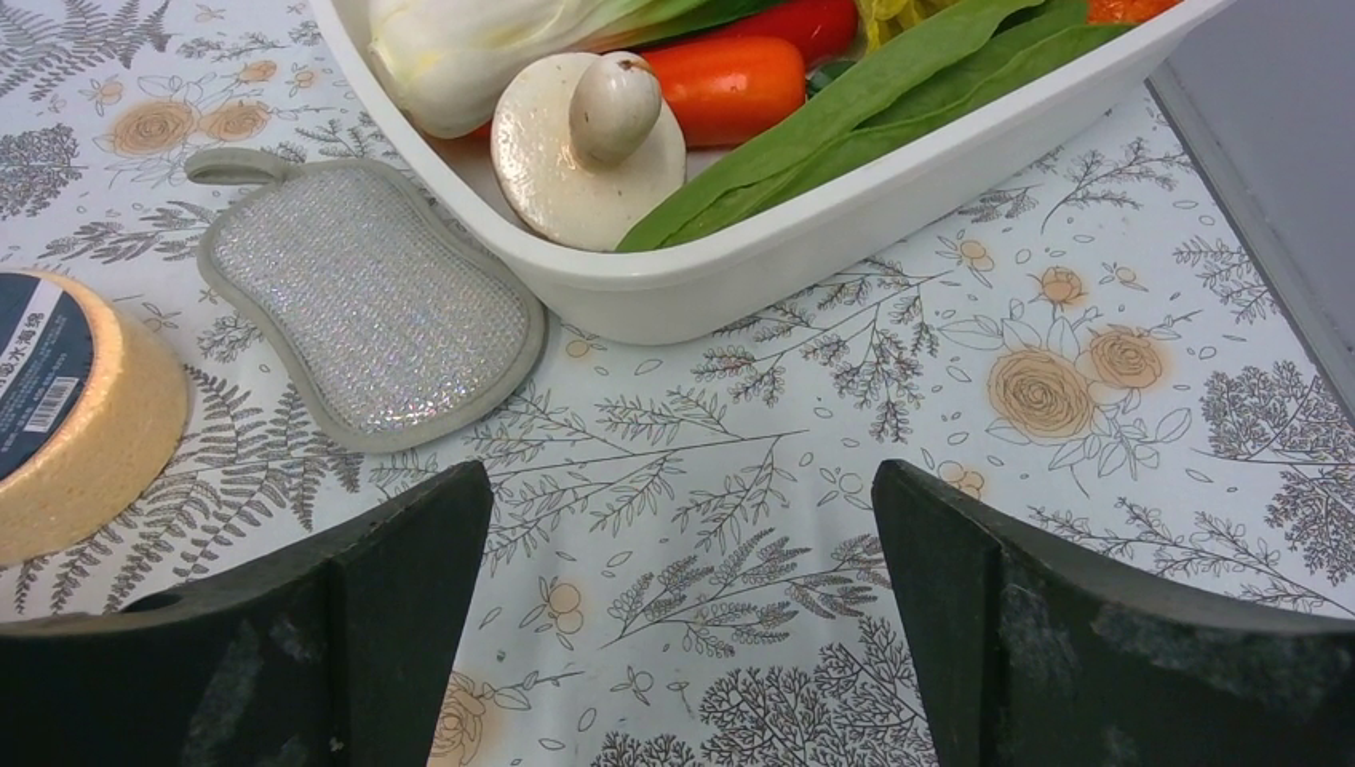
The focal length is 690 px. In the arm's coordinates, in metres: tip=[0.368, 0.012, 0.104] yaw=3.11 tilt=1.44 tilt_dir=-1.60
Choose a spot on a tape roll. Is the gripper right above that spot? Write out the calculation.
Tape roll: at (64, 416)
Going straight down, the gripper lands at: (688, 596)
Error right in the picture ≈ -0.196 m
Error up in the picture ≈ 0.045 m
Picture right, in the arm's axes = (cos(yaw), sin(yaw)) = (cos(3.11), sin(3.11)) = (-1.000, 0.032)
Picture up, in the arm's axes = (-sin(yaw), cos(yaw)) = (-0.032, -1.000)
Move = error right × picture right + error up × picture up = -0.196 × (-1.000, 0.032) + 0.045 × (-0.032, -1.000) = (0.195, -0.051) m
Target = tip + move = (0.368, 0.012) + (0.195, -0.051) = (0.563, -0.039) m
Length of the move = √(0.195² + (-0.051)²) = 0.202 m
Lined up (within 0.02 m)? 0.202 ≥ 0.02, so no
